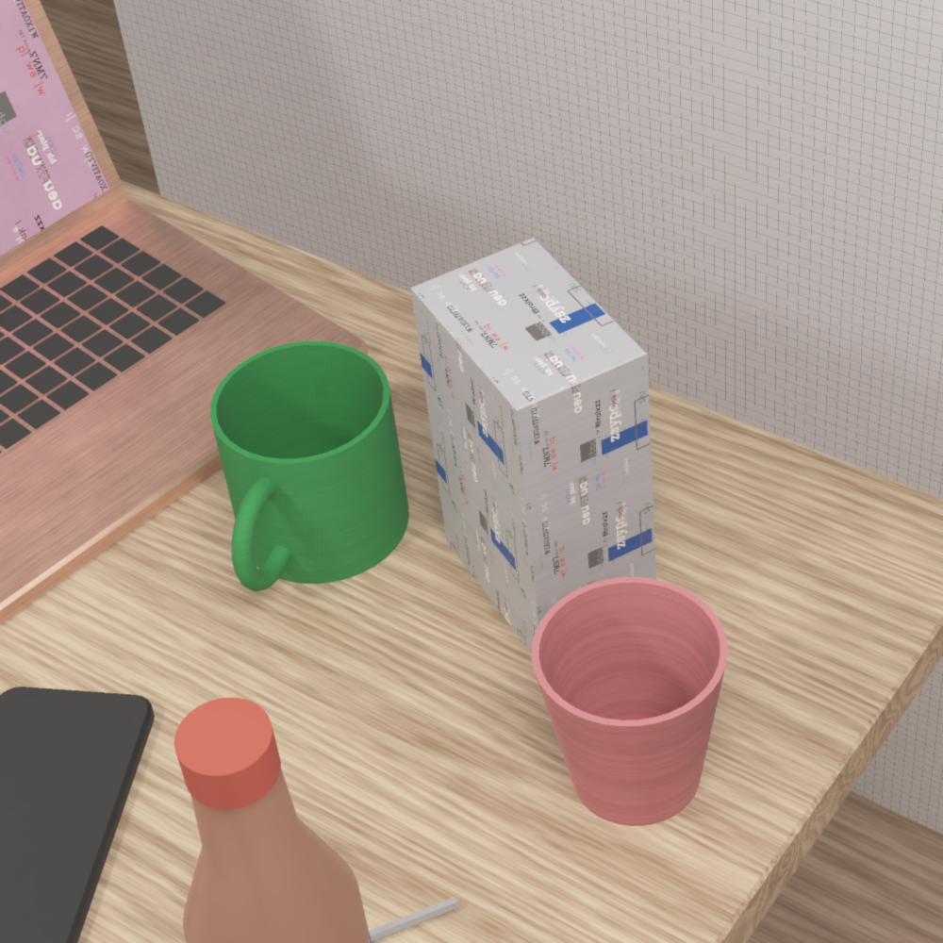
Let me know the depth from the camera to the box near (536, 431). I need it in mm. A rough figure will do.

830 millimetres or so.

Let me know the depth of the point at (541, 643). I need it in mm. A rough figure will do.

833 millimetres or so.

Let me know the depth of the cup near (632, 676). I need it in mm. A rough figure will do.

880 millimetres or so.

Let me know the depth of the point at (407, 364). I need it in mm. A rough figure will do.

1087 millimetres or so.

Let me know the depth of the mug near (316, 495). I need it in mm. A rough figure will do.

937 millimetres or so.

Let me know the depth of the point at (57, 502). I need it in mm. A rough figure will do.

1018 millimetres or so.

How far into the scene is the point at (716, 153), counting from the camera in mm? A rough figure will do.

Somewhere near 1340 millimetres.

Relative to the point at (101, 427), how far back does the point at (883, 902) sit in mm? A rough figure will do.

567 millimetres more distance.

